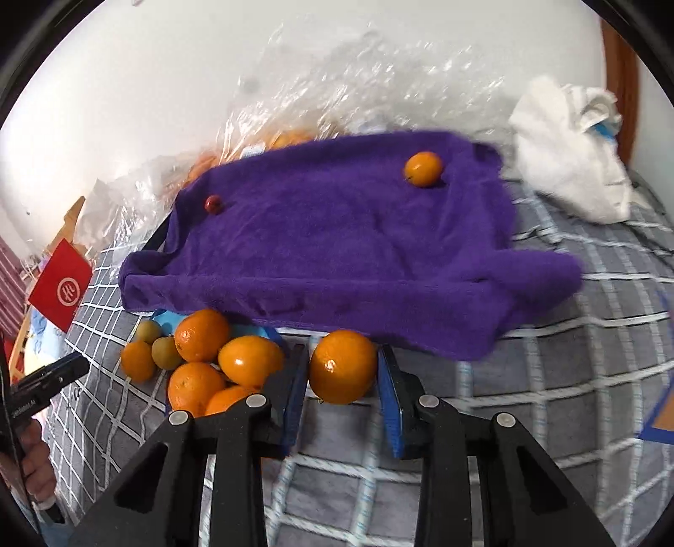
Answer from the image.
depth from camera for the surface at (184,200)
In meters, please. 0.271
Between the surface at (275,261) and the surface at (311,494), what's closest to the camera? surface at (311,494)
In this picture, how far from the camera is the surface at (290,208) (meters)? 0.242
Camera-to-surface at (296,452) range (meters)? 0.114
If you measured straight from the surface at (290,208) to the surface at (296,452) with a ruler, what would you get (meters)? 0.208
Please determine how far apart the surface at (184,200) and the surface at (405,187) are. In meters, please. 0.261
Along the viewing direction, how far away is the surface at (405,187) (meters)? 0.220
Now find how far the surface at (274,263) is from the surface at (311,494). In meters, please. 0.162
